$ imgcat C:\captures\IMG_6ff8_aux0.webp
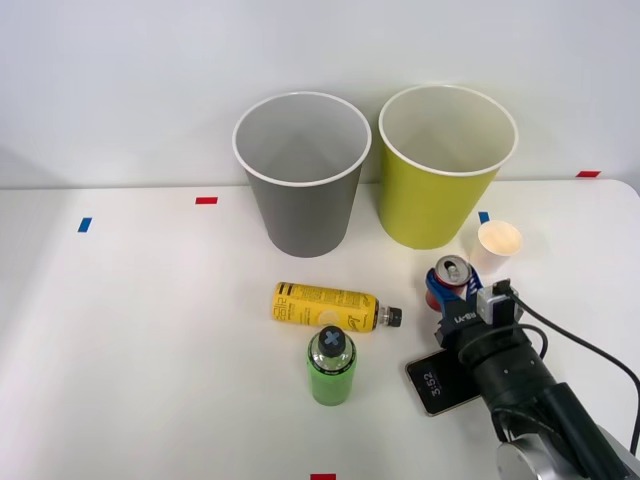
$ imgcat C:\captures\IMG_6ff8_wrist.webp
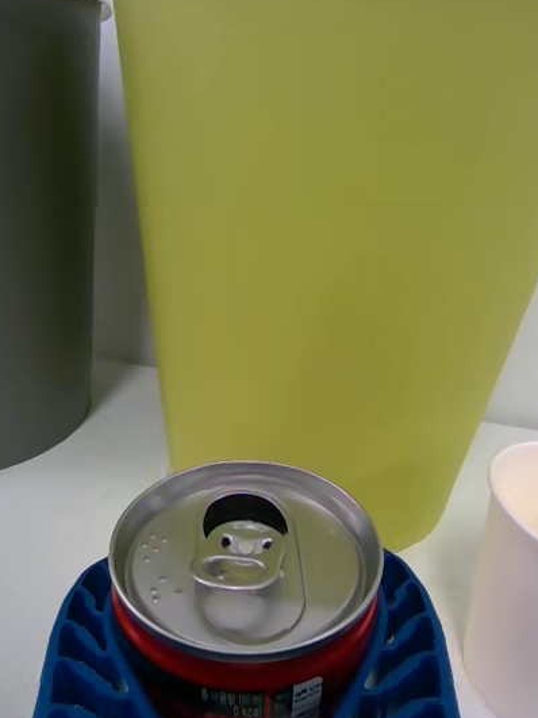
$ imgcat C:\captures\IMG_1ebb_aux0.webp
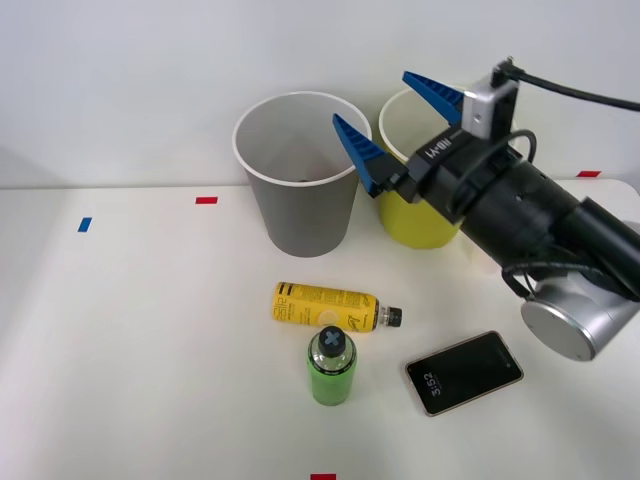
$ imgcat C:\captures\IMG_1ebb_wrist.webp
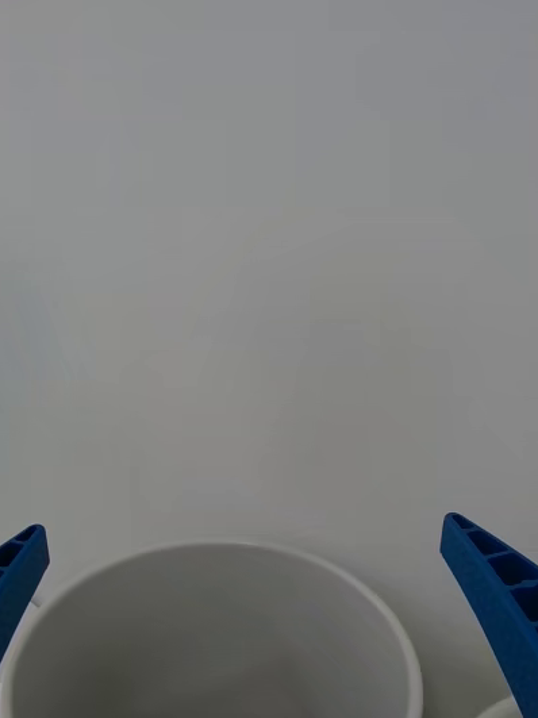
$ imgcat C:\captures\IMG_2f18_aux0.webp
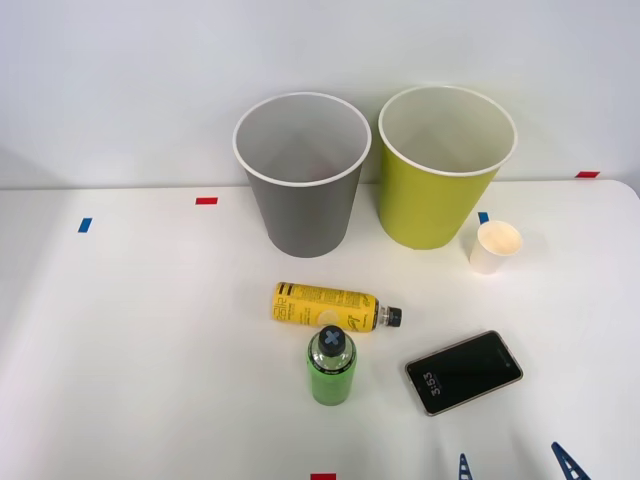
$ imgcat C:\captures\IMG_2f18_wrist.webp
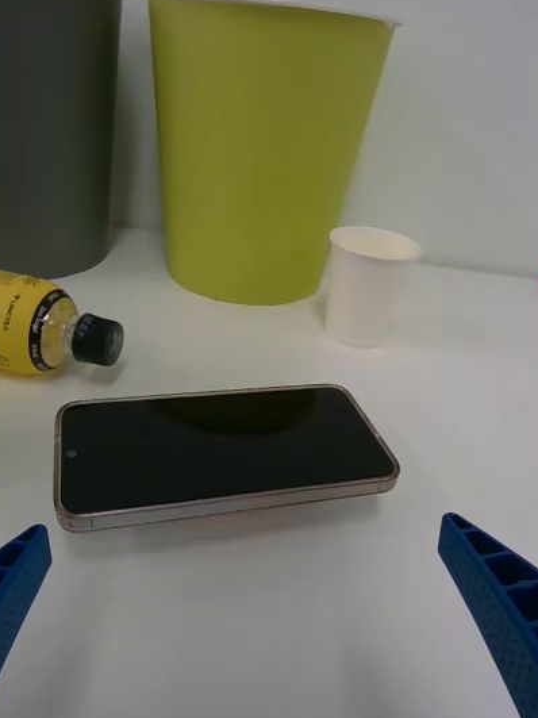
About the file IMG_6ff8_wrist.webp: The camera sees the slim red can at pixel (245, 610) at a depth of 0.092 m.
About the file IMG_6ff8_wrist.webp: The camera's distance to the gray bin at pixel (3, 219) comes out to 0.231 m.
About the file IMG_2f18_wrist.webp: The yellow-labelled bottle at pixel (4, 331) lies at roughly 0.315 m from the camera.
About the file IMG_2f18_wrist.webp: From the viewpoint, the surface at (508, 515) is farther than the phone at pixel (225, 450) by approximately 0.042 m.
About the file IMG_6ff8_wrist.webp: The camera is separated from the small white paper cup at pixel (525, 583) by 0.157 m.
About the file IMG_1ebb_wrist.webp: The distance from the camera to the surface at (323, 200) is 0.317 m.
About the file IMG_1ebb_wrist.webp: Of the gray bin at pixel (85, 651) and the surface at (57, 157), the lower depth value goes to the gray bin at pixel (85, 651).
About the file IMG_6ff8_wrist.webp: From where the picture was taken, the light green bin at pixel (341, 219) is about 0.169 m away.
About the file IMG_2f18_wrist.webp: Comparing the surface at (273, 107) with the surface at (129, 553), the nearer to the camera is the surface at (129, 553).
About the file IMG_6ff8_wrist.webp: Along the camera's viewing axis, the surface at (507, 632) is 0.170 m out.
